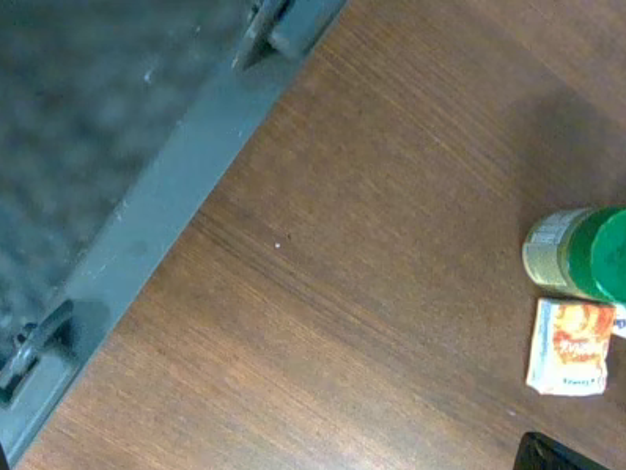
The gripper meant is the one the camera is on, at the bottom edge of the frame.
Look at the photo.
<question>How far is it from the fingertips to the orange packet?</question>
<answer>I'd put it at 39.1 cm.</answer>
